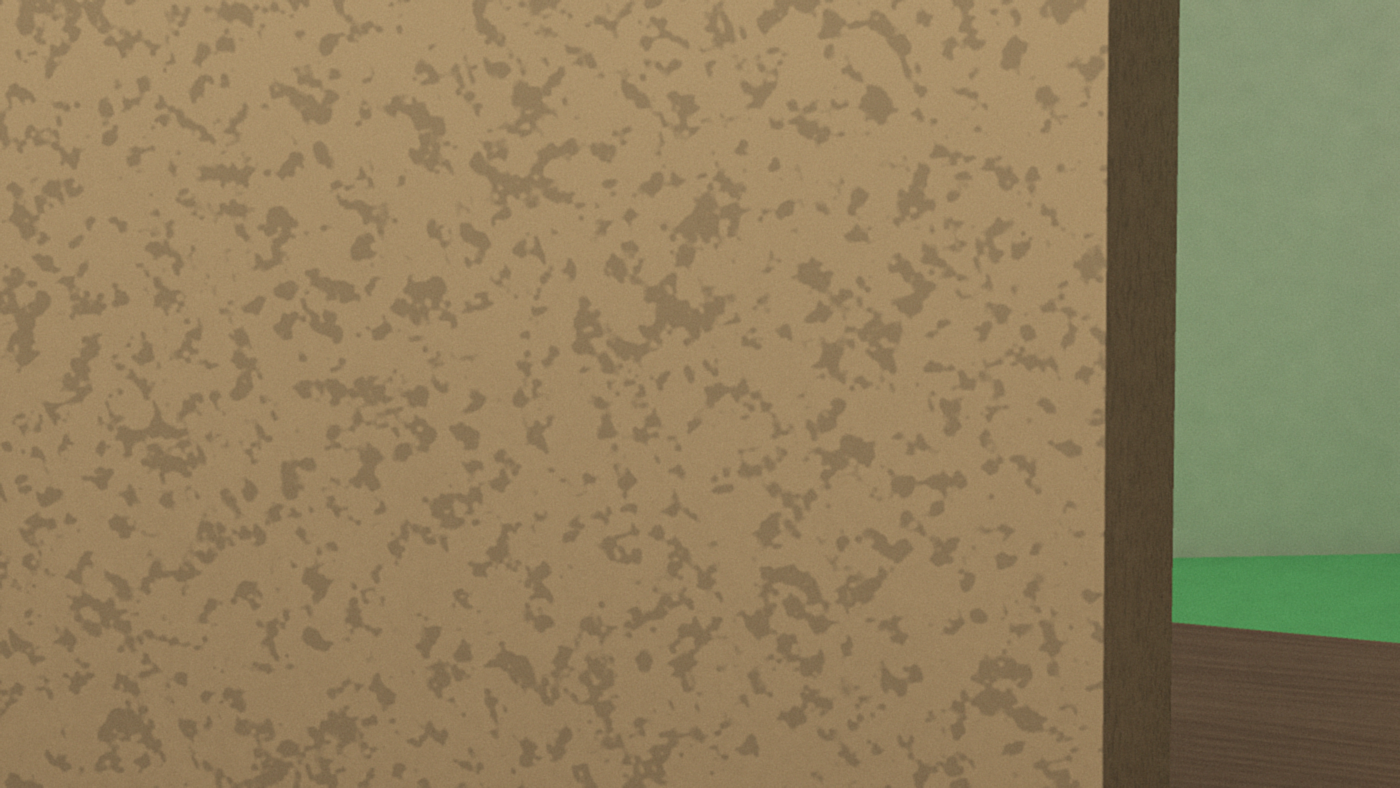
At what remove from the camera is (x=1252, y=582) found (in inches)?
151.02

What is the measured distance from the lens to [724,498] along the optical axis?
0.320 metres

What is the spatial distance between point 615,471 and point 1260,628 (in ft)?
11.111

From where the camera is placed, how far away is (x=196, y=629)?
336 millimetres

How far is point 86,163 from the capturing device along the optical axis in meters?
0.327

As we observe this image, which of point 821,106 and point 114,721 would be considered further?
point 114,721

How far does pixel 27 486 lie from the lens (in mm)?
337

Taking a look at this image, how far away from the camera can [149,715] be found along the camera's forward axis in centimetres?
34.0

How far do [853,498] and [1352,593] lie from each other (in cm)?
357.3

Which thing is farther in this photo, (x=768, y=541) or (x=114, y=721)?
(x=114, y=721)

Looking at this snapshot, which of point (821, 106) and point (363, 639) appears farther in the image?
point (363, 639)

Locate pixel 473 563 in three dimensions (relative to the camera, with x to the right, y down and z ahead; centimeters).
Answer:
(-2.7, 2.0, 32.7)

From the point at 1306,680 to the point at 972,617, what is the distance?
44.6 cm

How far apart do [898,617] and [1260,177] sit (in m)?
3.649

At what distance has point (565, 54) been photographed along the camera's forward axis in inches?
12.32

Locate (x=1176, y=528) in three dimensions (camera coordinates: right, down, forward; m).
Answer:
(0.691, 0.195, 3.969)

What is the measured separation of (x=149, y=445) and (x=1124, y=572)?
0.425ft

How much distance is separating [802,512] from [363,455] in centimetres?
5.3

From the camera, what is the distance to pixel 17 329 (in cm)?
33.3

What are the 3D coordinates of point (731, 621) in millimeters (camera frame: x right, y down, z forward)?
(4, 27, 322)

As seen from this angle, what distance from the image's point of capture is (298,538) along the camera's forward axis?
331 millimetres
